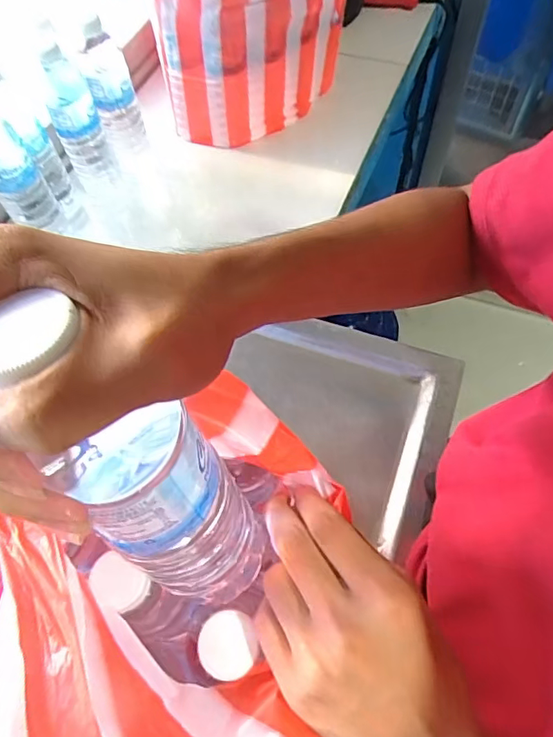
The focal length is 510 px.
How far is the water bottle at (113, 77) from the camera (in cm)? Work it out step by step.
Edge pixels: (85, 19), (138, 154)
Real size ~ 20.1 cm
Apparent size = sqrt((138 - 85)**2 + (154 - 19)**2) = 145 px
Distance from the camera = focal length * real size / apparent size = 510 * 20.1 / 145 = 70.7 cm
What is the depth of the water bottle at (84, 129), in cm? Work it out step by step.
Edge pixels: (46, 47), (103, 193)
Real size ~ 21.1 cm
Apparent size = sqrt((103 - 46)**2 + (193 - 47)**2) = 157 px
Distance from the camera = focal length * real size / apparent size = 510 * 21.1 / 157 = 68.5 cm
